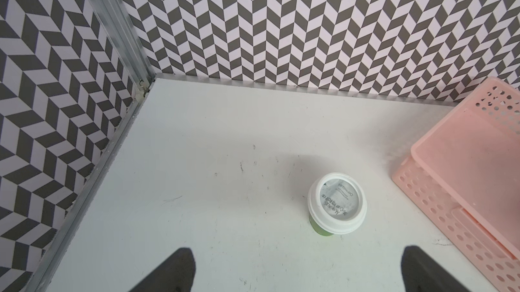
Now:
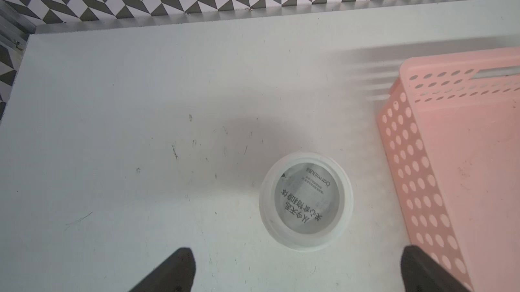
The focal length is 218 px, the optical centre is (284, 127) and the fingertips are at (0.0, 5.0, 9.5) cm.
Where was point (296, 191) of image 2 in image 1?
[331, 196]
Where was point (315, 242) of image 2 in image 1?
[342, 225]
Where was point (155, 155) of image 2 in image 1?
[227, 167]
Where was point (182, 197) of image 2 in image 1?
[243, 197]
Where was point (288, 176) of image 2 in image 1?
[327, 186]
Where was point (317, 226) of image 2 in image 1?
[344, 217]
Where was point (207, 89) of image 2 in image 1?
[265, 131]
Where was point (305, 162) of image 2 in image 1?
[339, 178]
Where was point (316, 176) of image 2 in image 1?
[344, 189]
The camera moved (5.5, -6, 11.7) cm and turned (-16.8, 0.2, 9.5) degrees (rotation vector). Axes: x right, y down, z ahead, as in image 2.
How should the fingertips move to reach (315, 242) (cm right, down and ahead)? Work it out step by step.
In image 1: (342, 225)
Lens distortion: small
Corrected for the turn = (342, 225) rotated by (16.8, -0.2, -9.5) degrees = (346, 146)
Shift in y = 146 − 242 = -96 px
Pixels from centre = 146 − 127 = 19 px
Depth = (focal length × move down − pixels from centre × move ahead) ÷ shift = (218 × (-6) − 19 × 11.7) ÷ (-96) = (-1308 − 222.3) ÷ (-96) = -1530.3 ÷ (-96) = 15.9 cm
Right of the camera ≈ 2.2 cm
Down from the camera ≈ 7.9 cm
From the fingertips = (right, down, depth) − fingertips = (2.2, 7.9, 15.9) − (0.0, 5.0, 9.5) = (2.2, 2.9, 6.4) cm
Between the fingers? no
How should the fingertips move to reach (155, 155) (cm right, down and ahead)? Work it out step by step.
In image 1: (227, 167)
Lens distortion: small
Corrected for the turn = (227, 167) rotated by (16.8, -0.2, -9.5) degrees = (229, 112)
Shift in x = 229 − 155 = 74 px
Pixels from centre = 229 − 284 = -55 px
Depth = (focal length × move right − pixels from centre × move ahead) ÷ shift = (218 × 5.5 − (-55) × 11.7) ÷ 74 = (1199 − (-643.5)) ÷ 74 = 1842.5 ÷ 74 = 24.9 cm
Right of the camera ≈ -15.0 cm
Down from the camera ≈ 3.0 cm
From the fingertips = (right, down, depth) − fingertips = (-15.0, 3.0, 24.9) − (0.0, 5.0, 9.5) = (-15.0, -2.0, 15.4) cm
Between the fingers? no
